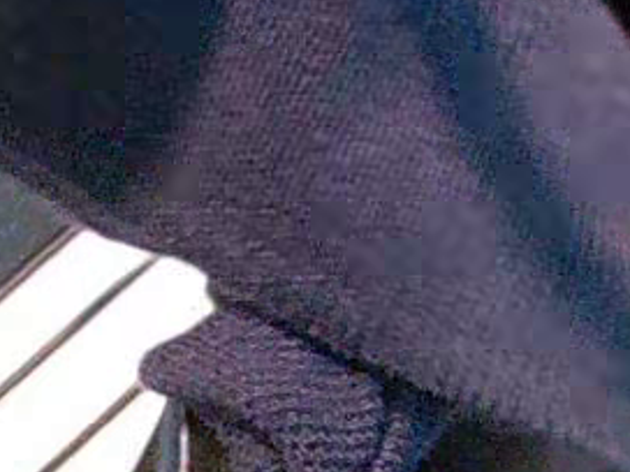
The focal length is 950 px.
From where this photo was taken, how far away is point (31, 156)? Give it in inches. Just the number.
2.9
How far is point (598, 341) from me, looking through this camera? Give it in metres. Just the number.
0.085
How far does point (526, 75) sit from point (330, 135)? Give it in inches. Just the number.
0.7
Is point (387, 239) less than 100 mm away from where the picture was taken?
Yep.
